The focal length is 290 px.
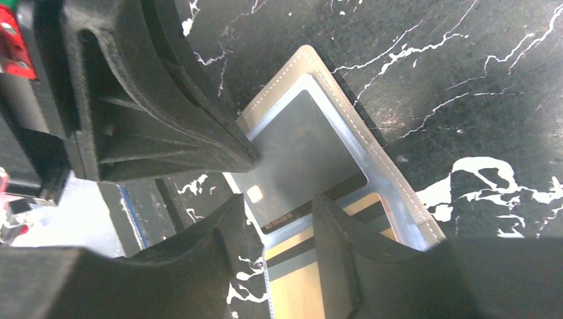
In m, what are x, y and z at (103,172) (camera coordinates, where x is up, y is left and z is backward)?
(-0.005, 0.082, -0.131)

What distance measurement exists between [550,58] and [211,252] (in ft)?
0.411

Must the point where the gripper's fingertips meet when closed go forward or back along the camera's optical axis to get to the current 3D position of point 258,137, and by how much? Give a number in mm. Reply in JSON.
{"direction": "forward", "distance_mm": 28}

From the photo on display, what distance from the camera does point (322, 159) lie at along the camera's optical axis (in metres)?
0.153

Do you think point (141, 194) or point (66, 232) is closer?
point (141, 194)

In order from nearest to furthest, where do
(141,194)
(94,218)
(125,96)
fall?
(125,96) → (141,194) → (94,218)

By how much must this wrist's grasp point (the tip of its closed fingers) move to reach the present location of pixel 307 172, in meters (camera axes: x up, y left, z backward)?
(0.012, -0.022, -0.009)

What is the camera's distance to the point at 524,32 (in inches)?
3.85

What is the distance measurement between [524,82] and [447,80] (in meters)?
0.024

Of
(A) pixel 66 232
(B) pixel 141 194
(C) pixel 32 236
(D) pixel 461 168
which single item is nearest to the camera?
(D) pixel 461 168

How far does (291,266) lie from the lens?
15.7 centimetres

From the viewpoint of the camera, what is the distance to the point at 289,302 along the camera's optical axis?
0.502 ft

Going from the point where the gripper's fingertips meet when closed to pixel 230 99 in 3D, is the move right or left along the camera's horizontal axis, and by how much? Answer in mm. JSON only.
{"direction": "left", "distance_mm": 25}

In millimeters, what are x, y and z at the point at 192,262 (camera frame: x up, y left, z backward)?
(-22, 19, -63)

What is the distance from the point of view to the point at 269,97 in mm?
167

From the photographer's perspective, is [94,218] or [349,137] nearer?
[349,137]

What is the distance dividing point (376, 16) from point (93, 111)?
0.381 ft

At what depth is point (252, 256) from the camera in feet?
0.675

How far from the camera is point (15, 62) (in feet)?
0.211

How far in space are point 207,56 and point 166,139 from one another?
8.7cm

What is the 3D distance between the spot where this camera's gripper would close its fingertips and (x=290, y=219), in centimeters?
3.0

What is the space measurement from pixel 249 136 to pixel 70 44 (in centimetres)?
12.0

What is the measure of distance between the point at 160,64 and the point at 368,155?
97 mm

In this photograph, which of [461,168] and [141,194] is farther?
[141,194]

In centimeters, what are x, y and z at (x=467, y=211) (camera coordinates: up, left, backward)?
(-2.1, -7.8, -11.9)

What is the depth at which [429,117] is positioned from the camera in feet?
0.395

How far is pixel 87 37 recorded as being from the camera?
0.220ft
